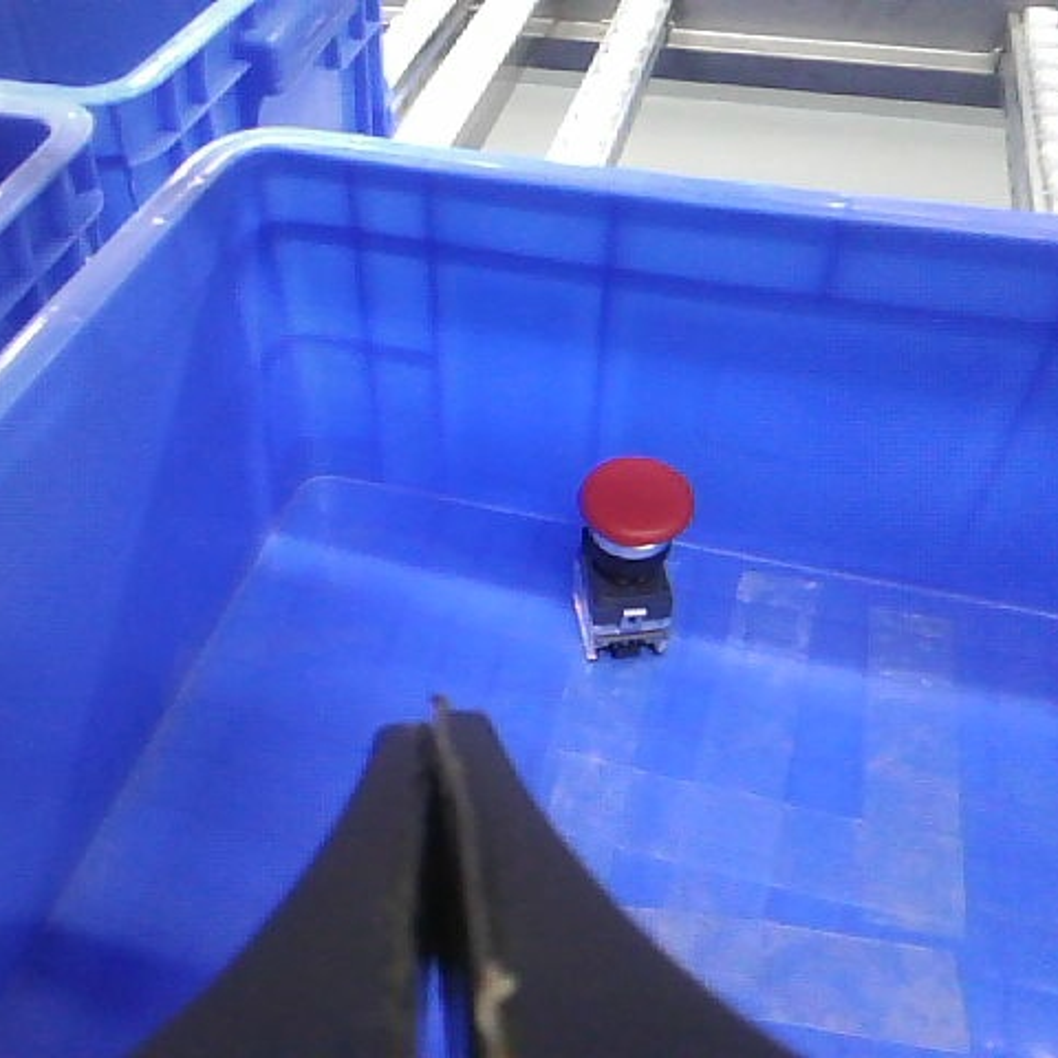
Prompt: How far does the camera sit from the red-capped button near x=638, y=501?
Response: about 35.0 centimeters

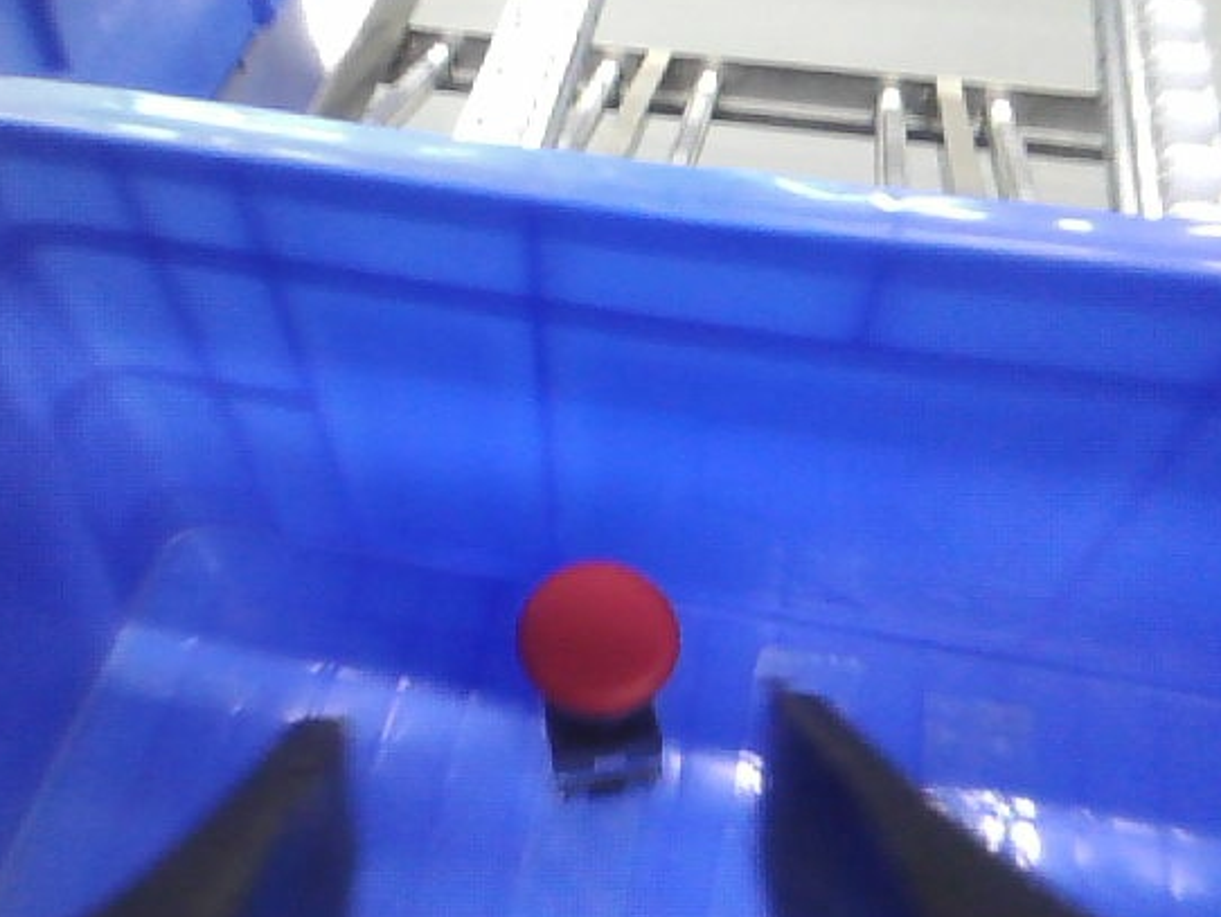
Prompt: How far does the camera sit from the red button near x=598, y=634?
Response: about 24.6 centimeters

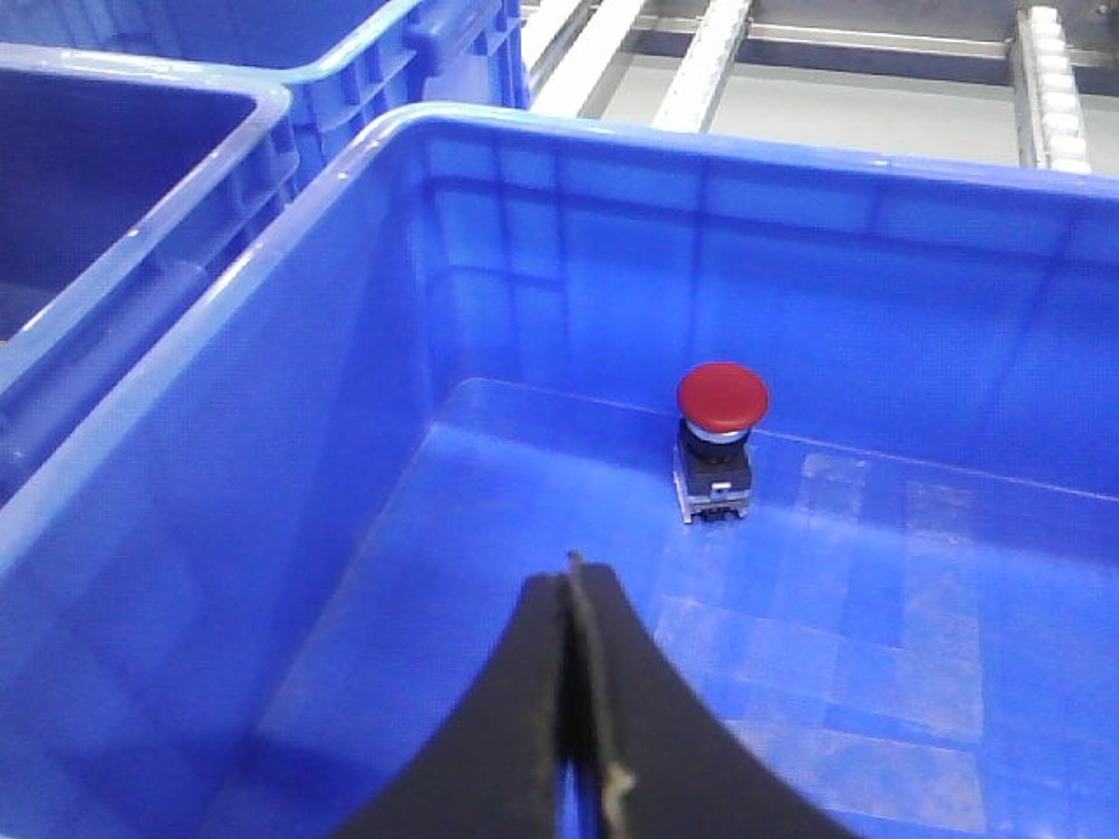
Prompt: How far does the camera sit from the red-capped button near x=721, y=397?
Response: about 35.1 centimeters

